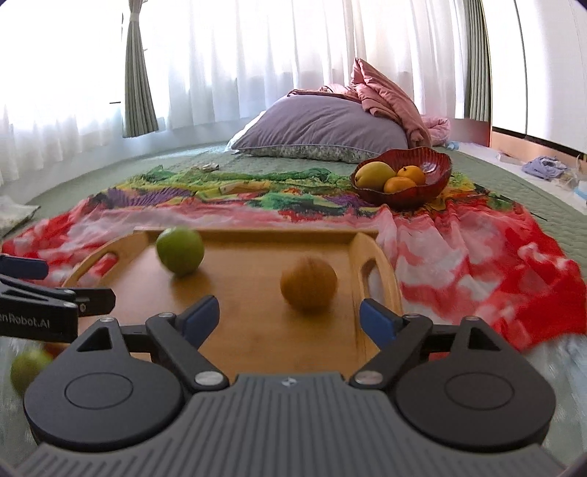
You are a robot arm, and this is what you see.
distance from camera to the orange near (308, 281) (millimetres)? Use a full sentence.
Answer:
The orange near (308, 281) has a depth from the camera of 236 mm.
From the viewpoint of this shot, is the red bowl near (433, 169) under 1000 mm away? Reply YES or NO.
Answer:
YES
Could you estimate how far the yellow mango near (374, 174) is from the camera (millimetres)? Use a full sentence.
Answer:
The yellow mango near (374, 174) is at a depth of 517 mm.
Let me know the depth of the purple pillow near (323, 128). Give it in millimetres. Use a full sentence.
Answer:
From the viewpoint of this photo, the purple pillow near (323, 128) is 901 mm away.
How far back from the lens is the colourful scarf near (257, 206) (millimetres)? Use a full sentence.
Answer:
The colourful scarf near (257, 206) is at a depth of 517 mm.
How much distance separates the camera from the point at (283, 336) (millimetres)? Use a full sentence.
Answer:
The distance from the camera to the point at (283, 336) is 223 mm.
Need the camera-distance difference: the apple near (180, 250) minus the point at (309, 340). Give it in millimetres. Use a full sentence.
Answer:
The distance from the camera to the apple near (180, 250) exceeds that to the point at (309, 340) by 70 mm.
